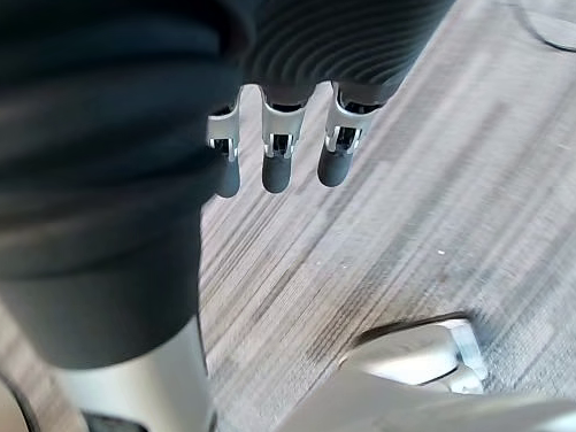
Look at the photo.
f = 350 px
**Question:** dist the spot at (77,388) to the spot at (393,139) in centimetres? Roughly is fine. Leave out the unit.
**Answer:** 64

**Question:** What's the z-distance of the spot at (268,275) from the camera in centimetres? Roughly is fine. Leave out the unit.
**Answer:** 66

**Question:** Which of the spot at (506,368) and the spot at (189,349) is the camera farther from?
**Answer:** spot at (506,368)

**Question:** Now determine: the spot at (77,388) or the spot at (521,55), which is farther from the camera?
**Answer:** spot at (521,55)

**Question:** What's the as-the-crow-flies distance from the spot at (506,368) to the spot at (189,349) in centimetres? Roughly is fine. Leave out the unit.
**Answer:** 57

